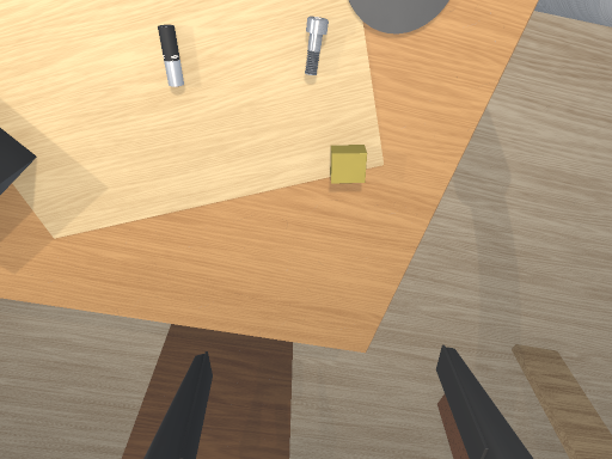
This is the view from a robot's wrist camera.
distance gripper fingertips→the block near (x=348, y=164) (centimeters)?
Close to 28.9cm.
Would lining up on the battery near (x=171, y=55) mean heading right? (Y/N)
N.
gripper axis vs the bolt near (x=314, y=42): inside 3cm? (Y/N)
N.
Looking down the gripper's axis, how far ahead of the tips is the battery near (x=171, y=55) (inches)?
About 11.5in, forward only.
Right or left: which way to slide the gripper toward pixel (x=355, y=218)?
Easy: right.
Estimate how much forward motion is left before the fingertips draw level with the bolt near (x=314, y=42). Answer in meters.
The bolt near (x=314, y=42): 0.286m.
